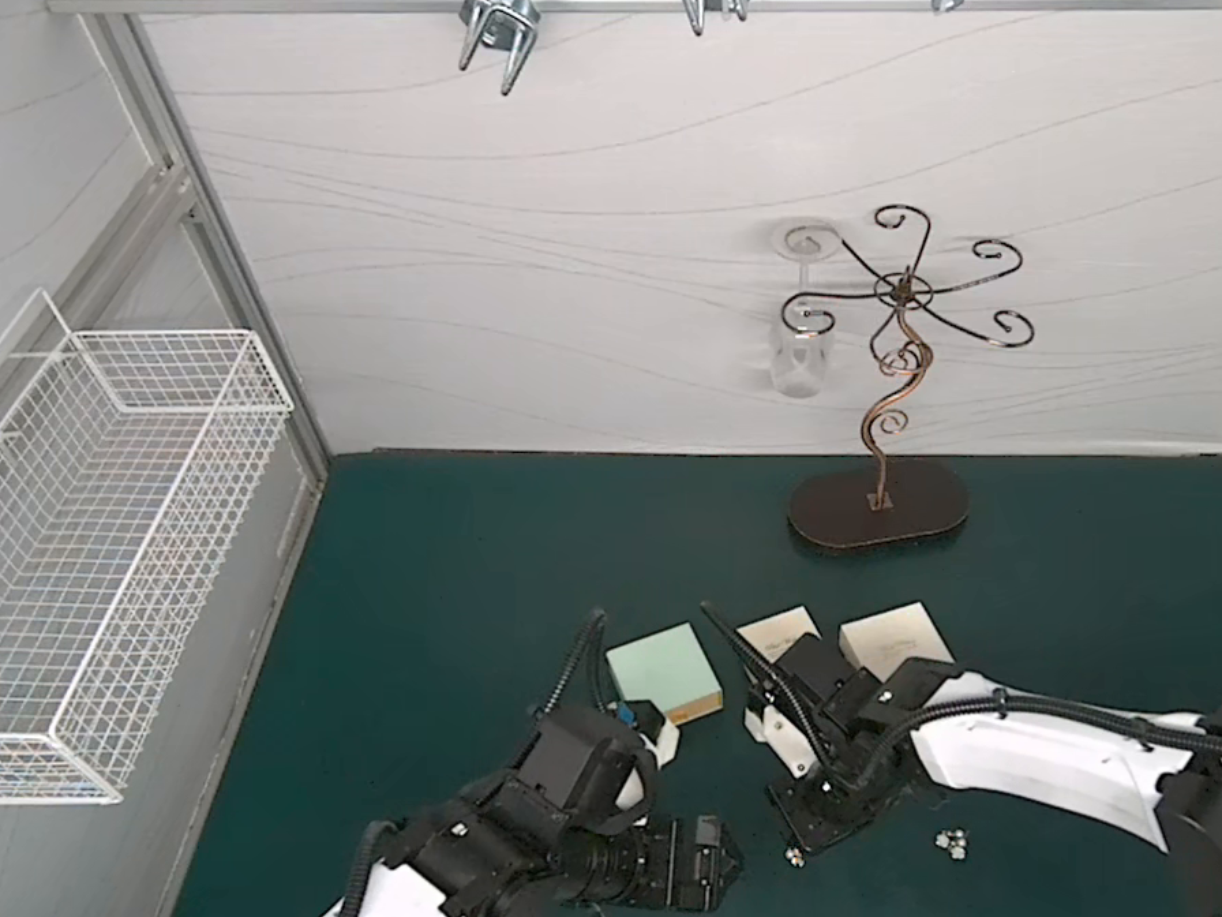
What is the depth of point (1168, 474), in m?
1.23
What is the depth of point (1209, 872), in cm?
48.7
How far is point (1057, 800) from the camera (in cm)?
58.0
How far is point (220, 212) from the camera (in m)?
1.00
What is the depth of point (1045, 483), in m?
1.20
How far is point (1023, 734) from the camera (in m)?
0.59
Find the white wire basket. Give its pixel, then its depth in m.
(137, 471), 0.782 m
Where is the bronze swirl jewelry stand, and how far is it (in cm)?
(907, 329), 98.8 cm
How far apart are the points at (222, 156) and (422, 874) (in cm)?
78.3
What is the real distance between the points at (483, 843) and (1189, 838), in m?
0.38
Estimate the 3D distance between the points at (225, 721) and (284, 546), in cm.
23.0
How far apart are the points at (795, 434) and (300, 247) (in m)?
0.60
